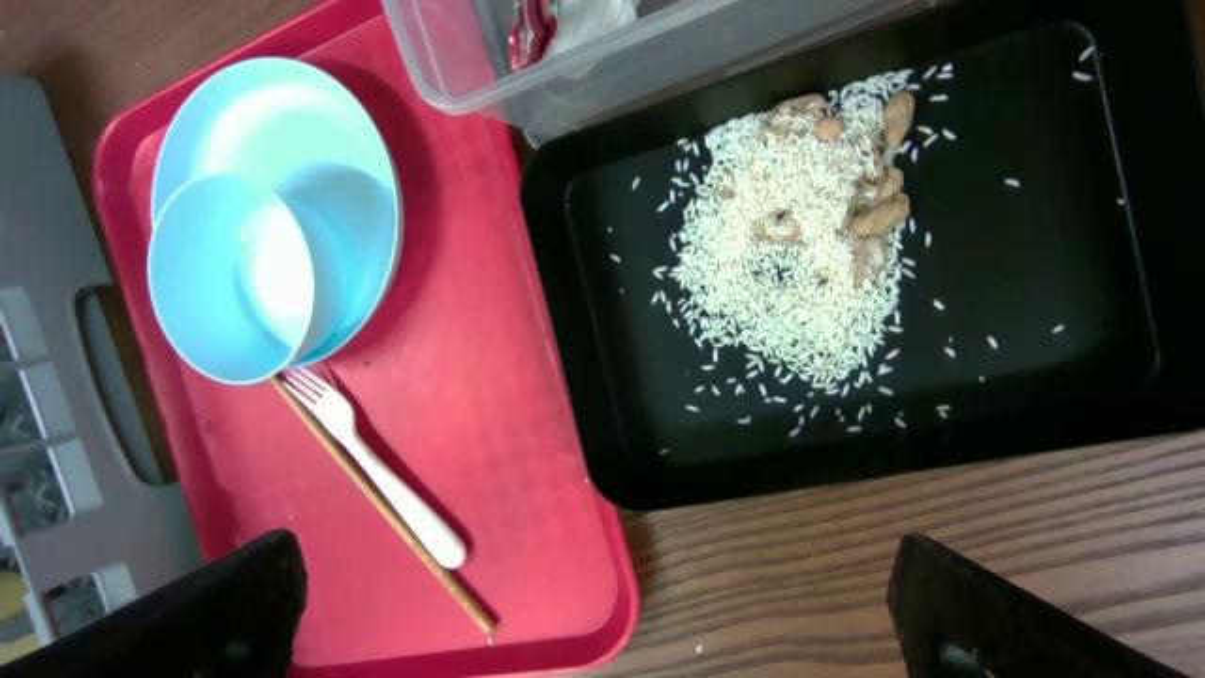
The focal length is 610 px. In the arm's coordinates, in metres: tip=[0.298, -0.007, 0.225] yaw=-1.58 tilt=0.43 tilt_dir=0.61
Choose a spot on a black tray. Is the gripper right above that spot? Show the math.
Black tray: at (1055, 245)
Spot straight below the gripper: (713, 369)
Gap right in the image ≈ 0.150 m
Gap up in the image ≈ 0.062 m
Image right, in the arm's axes = (cos(yaw), sin(yaw)) = (cos(-1.58), sin(-1.58)) = (-0.009, -1.000)
Image up, in the arm's axes = (-sin(yaw), cos(yaw)) = (1.000, -0.009)
Move = gap right · image right + gap up · image up = 0.150 · (-0.009, -1.000) + 0.062 · (1.000, -0.009) = (0.061, -0.151) m
Target = tip + move = (0.298, -0.007) + (0.061, -0.151) = (0.359, -0.158) m
Length of the move = √(0.061² + (-0.151)²) = 0.163 m
Lined up (within 0.02 m)? 0.163 ≥ 0.02, so no
